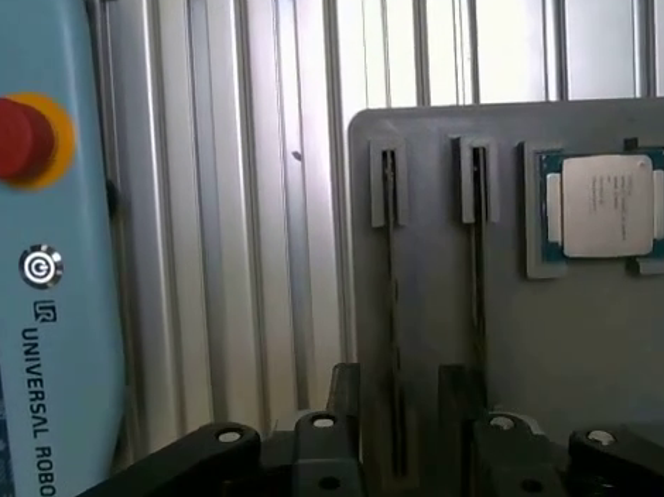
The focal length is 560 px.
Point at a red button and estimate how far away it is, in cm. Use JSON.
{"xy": [4, 137], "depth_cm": 19.3}
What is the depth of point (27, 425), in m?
0.22
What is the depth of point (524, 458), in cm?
9.2
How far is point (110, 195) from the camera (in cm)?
23.7
